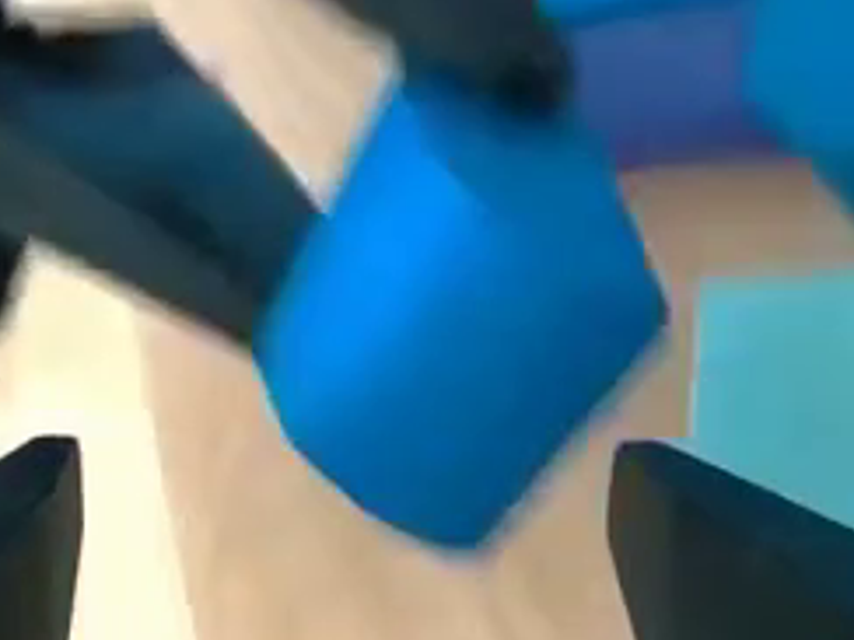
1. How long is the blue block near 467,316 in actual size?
About 4.2 cm.
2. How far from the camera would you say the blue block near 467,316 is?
The camera is 9.7 cm from the blue block near 467,316.
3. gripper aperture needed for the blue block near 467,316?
Maybe 3.0 cm.
